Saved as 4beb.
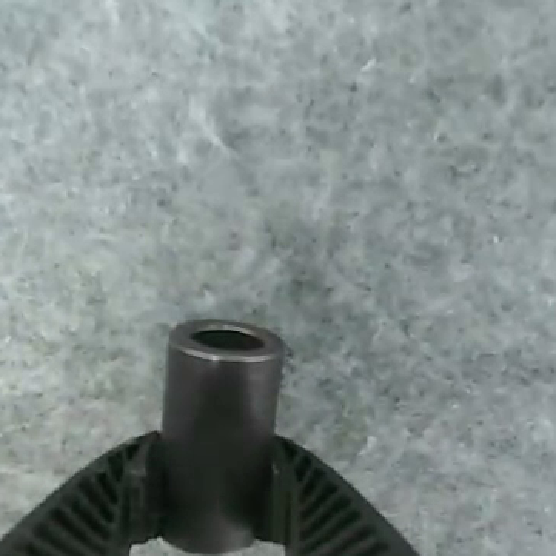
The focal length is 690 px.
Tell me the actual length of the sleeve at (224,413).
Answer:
4.0 cm
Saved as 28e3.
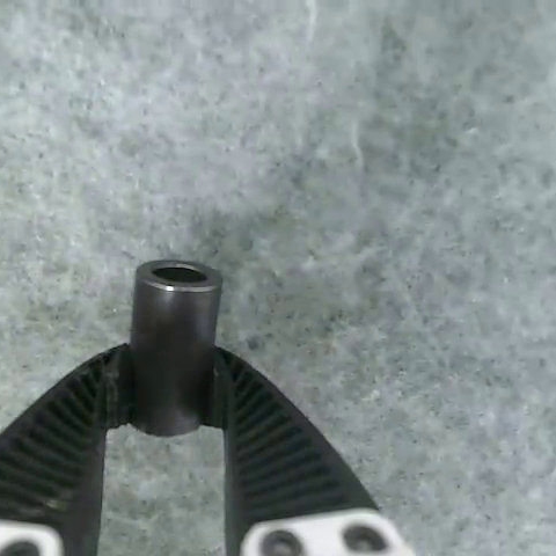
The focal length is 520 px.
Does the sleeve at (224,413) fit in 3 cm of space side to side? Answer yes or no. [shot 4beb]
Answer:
Yes
